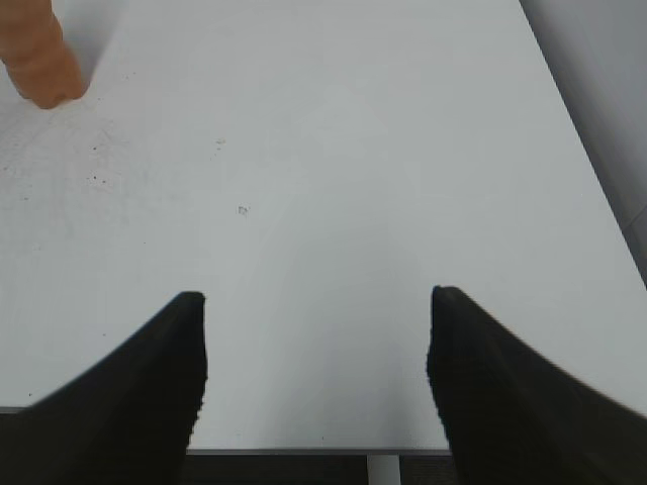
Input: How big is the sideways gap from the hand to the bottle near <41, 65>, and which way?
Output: 0.233m left
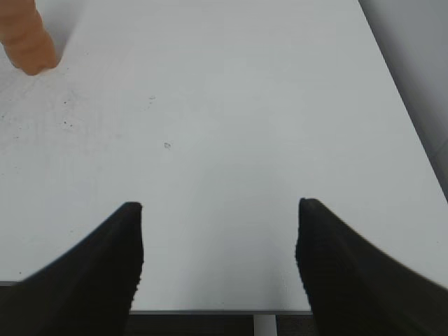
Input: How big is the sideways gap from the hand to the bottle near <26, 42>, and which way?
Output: 0.233m left
